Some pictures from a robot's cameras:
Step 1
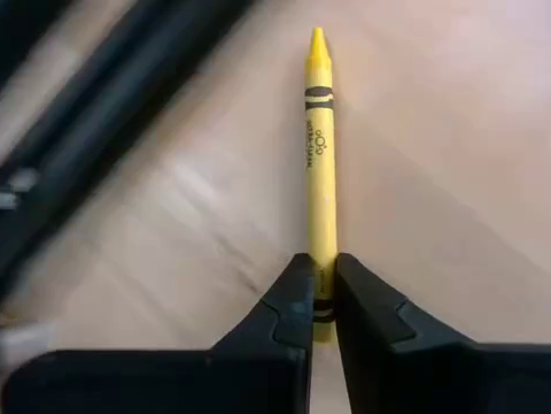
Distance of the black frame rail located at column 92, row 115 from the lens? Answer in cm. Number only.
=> 11.4
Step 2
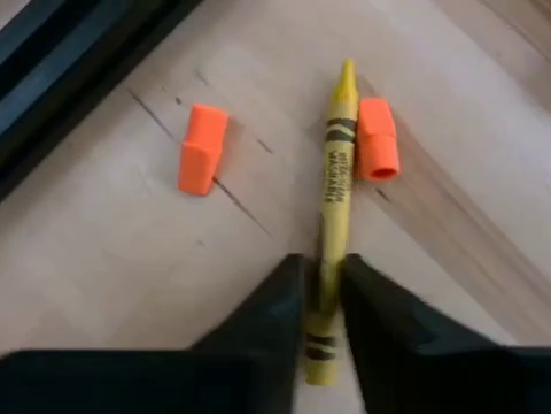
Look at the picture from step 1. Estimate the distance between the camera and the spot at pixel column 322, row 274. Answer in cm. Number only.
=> 10.0
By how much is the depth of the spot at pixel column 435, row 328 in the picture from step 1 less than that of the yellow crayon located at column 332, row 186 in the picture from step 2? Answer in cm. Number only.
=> 2.9
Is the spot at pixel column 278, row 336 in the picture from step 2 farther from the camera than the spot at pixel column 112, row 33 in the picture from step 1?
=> No
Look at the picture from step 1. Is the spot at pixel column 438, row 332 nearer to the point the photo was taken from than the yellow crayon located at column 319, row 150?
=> Yes
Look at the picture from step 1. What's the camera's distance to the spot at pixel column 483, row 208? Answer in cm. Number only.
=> 10.3
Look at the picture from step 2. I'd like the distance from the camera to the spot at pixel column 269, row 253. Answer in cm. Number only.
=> 10.1
